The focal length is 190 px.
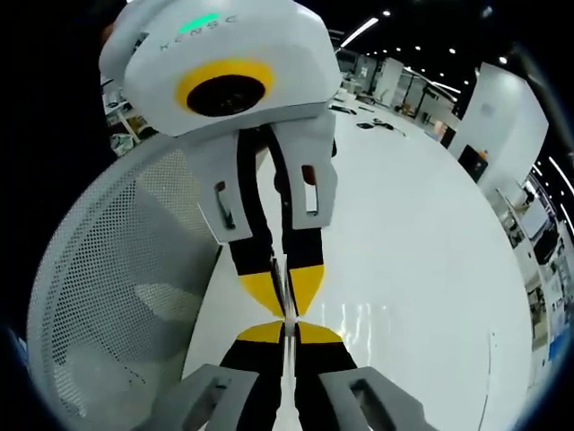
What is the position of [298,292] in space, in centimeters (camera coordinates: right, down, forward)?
(0.7, 4.1, 12.3)

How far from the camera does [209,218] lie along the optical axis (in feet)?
0.346

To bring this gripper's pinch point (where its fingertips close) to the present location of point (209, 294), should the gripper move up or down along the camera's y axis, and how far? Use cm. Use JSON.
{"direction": "down", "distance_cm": 2.2}

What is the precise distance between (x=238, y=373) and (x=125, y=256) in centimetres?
18.3

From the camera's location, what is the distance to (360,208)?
13.61 inches

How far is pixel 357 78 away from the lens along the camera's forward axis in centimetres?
404.4

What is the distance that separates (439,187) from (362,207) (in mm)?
438

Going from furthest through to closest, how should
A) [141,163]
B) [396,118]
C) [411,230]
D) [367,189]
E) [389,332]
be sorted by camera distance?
1. [396,118]
2. [367,189]
3. [411,230]
4. [389,332]
5. [141,163]

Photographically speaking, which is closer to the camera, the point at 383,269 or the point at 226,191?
the point at 226,191

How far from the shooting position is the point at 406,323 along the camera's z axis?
0.215m

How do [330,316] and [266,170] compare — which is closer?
[330,316]

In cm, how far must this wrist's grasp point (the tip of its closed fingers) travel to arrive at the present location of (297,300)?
1.1

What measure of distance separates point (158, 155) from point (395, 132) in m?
1.055

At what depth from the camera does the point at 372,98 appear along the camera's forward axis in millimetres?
4227

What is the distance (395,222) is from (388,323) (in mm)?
209

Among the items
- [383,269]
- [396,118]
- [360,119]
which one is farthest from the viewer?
[396,118]

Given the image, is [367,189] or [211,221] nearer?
[211,221]

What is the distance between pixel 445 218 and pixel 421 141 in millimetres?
788

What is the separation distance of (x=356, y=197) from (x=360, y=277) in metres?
0.178

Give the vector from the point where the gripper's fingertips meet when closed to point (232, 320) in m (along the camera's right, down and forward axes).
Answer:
(-0.074, 0.047, 0.070)

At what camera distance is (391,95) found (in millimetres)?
3982

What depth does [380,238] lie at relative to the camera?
12.11 inches

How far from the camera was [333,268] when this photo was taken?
0.259m

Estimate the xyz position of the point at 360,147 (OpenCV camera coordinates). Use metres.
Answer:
(0.236, -0.269, 0.532)

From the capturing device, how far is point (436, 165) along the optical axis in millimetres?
643

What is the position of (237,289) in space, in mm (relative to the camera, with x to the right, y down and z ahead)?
(-61, 71, 221)

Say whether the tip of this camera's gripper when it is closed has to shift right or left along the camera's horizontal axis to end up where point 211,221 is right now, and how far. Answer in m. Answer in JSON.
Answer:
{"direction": "left", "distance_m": 0.056}
